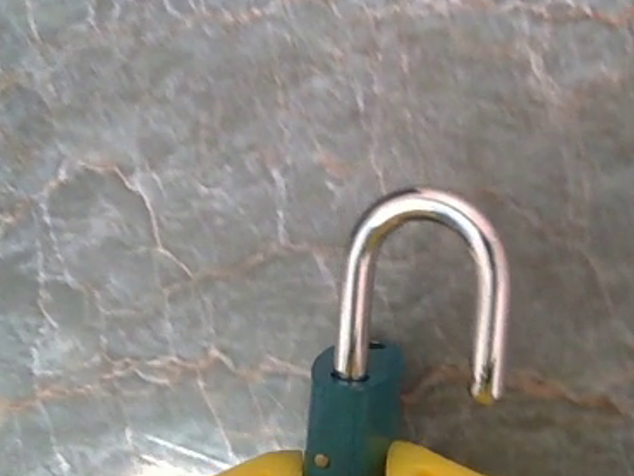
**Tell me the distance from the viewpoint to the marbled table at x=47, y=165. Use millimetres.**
Its depth is about 126mm.

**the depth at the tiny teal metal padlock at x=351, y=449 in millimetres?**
Estimated at 85mm.

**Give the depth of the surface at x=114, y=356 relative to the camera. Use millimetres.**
It's about 121mm away.

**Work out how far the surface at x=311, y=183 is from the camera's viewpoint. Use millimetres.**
I'd estimate 108mm.

